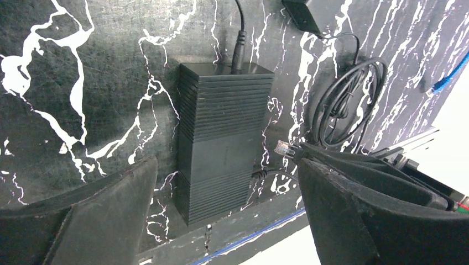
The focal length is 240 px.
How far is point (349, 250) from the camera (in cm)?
8.7
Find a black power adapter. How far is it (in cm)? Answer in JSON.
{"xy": [225, 90], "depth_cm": 16.7}
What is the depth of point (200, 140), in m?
0.18
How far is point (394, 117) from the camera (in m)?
0.43
